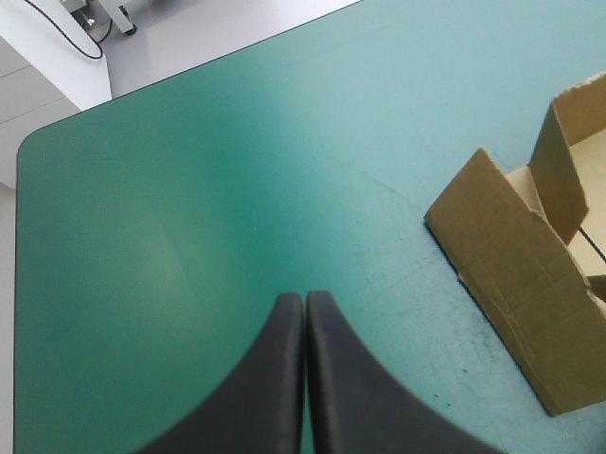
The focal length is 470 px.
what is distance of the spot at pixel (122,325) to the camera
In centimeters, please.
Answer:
roughly 45.8 centimeters
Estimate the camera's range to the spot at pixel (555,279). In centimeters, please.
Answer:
roughly 29.8 centimeters
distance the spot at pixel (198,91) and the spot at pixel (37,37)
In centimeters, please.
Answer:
roughly 93.3 centimeters
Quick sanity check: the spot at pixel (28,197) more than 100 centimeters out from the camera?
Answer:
no
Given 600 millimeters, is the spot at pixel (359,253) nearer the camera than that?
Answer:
yes
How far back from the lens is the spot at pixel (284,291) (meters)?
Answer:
roughly 0.432 meters
